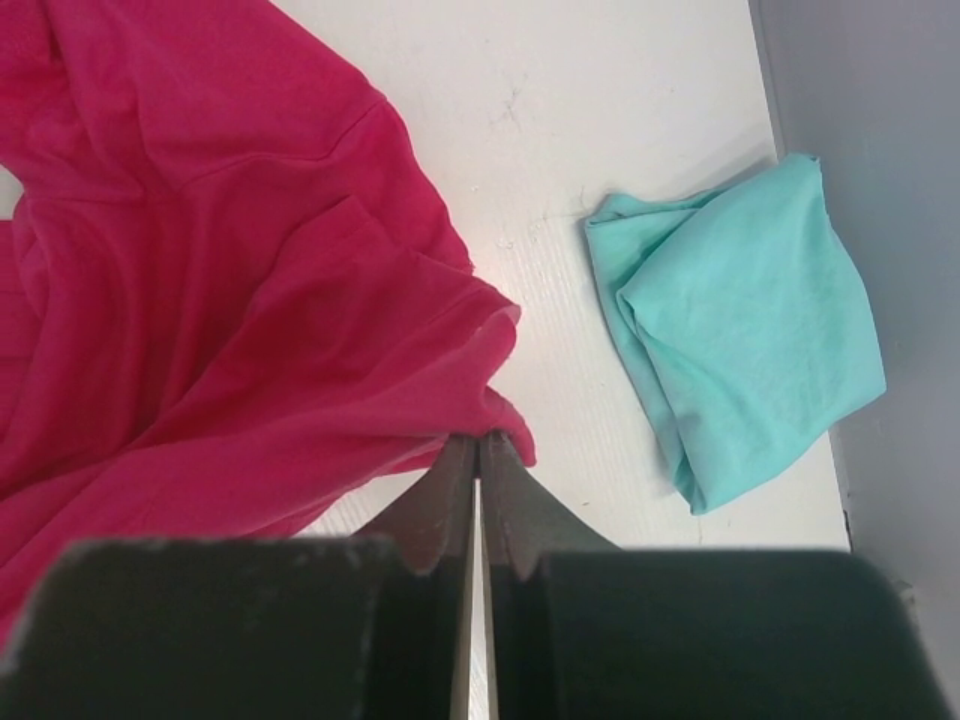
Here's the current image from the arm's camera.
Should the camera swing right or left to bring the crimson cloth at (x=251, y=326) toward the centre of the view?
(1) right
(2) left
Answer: (2)
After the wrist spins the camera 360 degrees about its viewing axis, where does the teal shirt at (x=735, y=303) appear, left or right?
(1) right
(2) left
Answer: (1)
